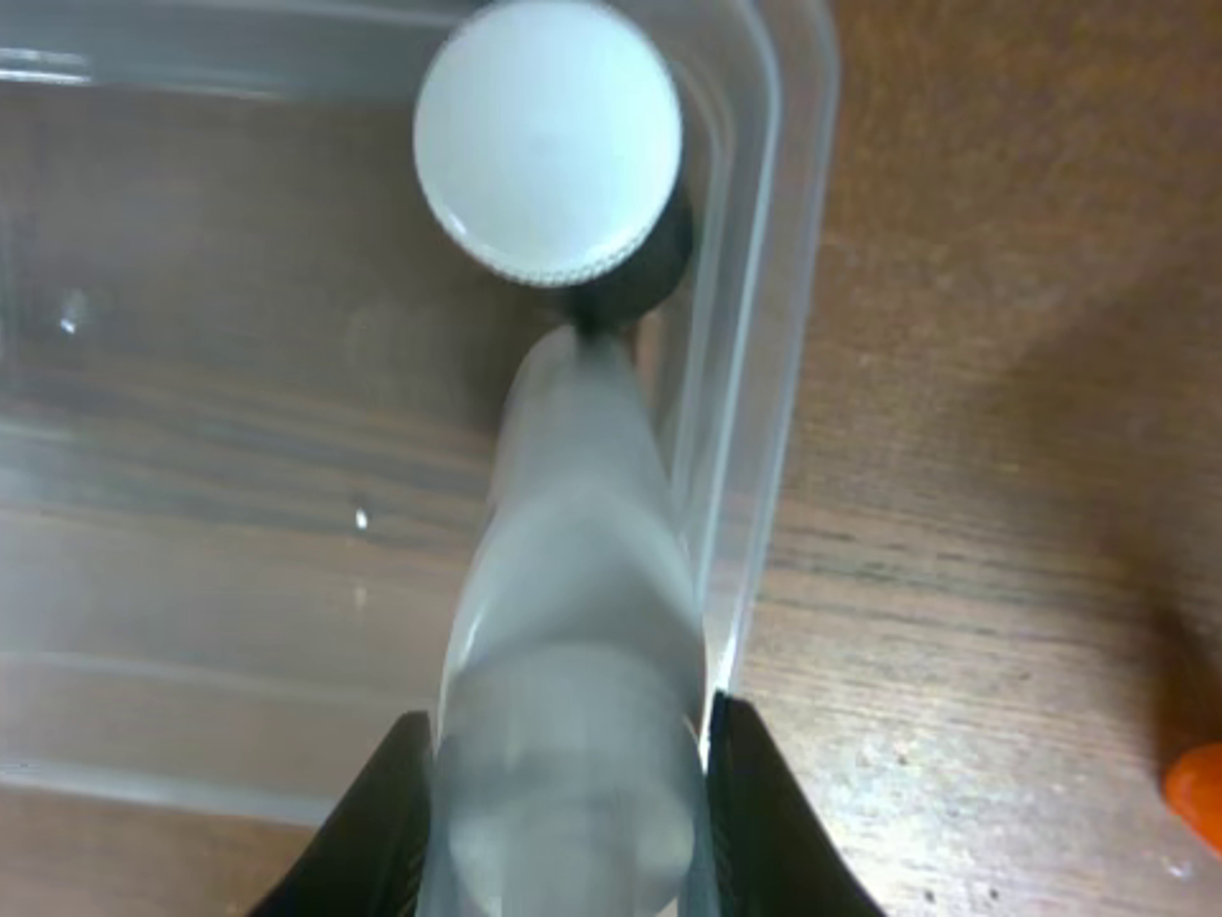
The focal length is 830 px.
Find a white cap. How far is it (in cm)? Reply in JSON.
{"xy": [548, 115], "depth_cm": 8.3}
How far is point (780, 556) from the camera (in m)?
0.218
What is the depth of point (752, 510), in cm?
21.6
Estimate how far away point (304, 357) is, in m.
0.215
